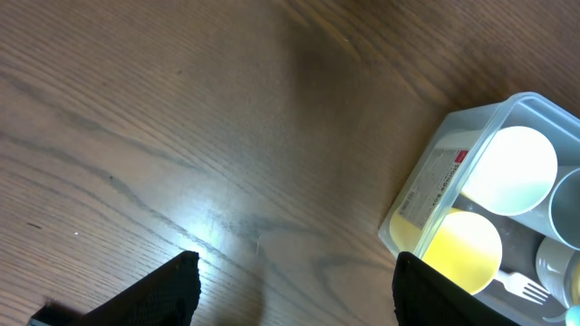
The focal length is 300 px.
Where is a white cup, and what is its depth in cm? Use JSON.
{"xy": [512, 177], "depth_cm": 24.4}
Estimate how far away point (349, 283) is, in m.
0.335
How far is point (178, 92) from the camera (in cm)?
29.3
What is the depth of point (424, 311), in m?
0.074
